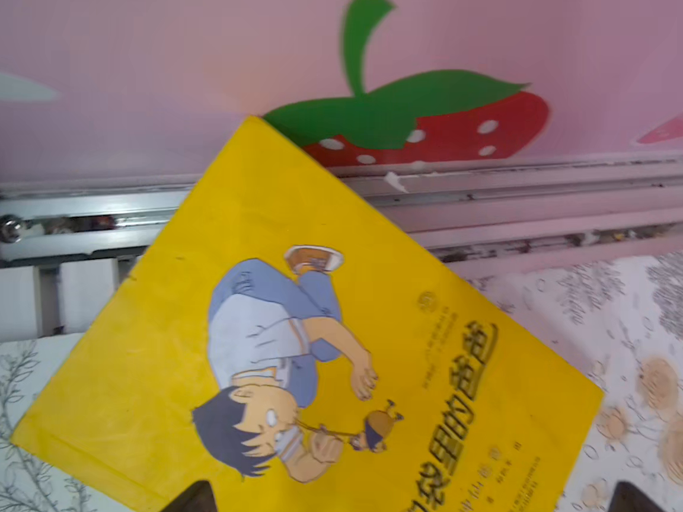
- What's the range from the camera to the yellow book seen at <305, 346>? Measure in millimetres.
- The camera is 172mm from the yellow book seen at <305, 346>.
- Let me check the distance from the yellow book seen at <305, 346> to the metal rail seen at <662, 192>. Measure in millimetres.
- It comes to 260mm.
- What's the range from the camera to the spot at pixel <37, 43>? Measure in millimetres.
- That's 130mm.
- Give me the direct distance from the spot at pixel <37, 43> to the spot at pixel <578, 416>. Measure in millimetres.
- ~241mm
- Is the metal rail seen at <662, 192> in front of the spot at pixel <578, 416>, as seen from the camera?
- no
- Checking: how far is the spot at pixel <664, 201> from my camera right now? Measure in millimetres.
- 239mm.
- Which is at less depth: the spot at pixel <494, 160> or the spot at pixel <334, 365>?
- The spot at pixel <334, 365>, by the look of it.
